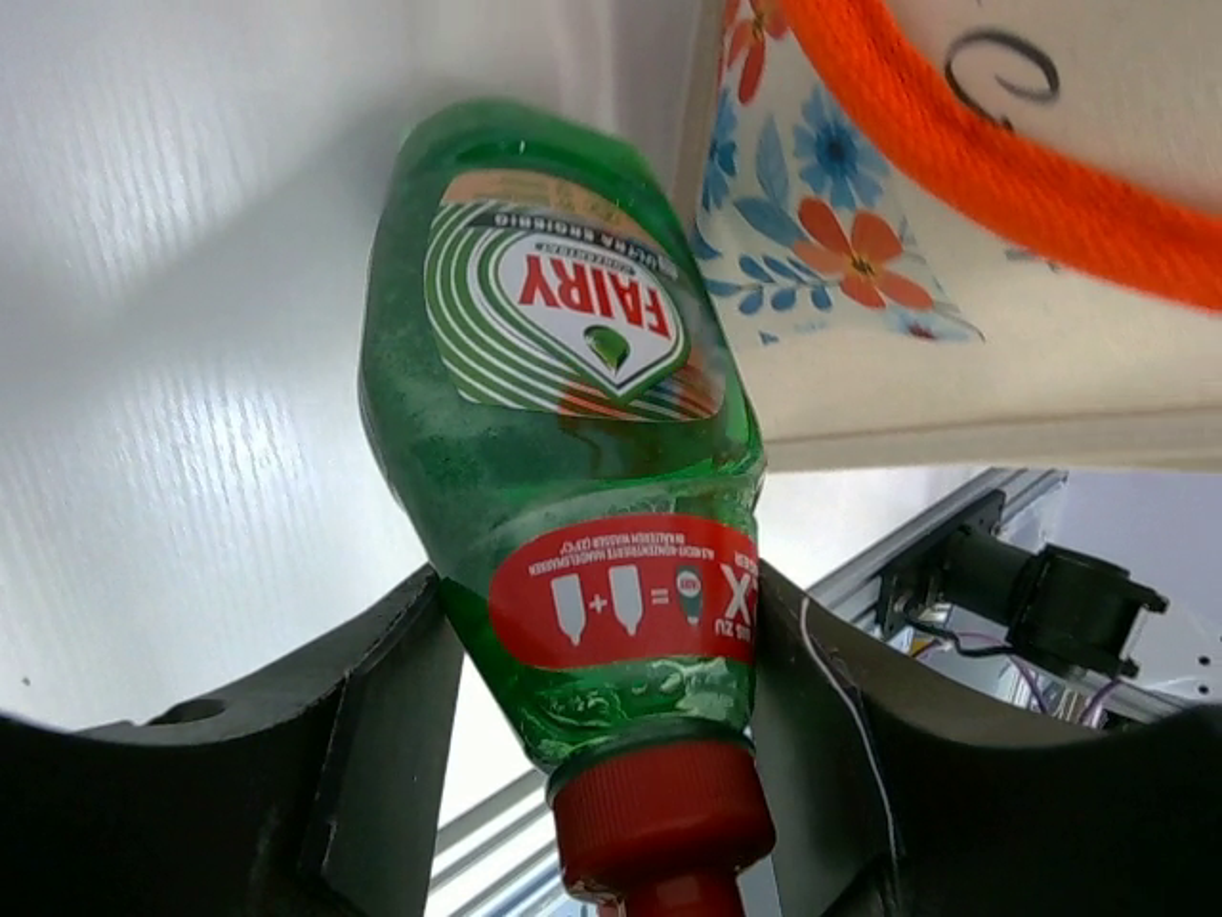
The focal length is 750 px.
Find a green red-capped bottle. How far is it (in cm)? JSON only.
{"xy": [564, 497], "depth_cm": 11.9}
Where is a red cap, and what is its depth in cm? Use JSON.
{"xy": [659, 812], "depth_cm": 9.5}
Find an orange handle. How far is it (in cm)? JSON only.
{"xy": [993, 161], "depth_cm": 13.3}
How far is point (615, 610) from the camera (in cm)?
11.0
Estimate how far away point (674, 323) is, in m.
0.151
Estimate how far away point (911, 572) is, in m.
0.565
